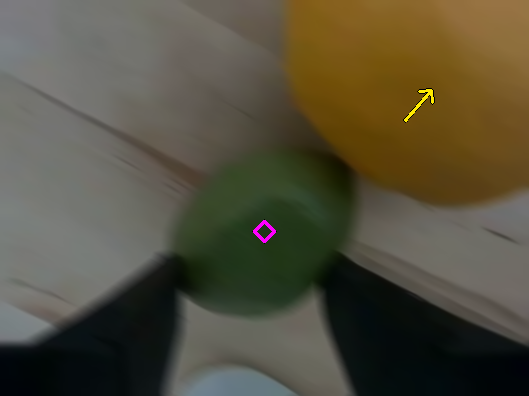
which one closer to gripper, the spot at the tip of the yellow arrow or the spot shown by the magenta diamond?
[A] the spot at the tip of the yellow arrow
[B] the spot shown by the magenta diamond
B
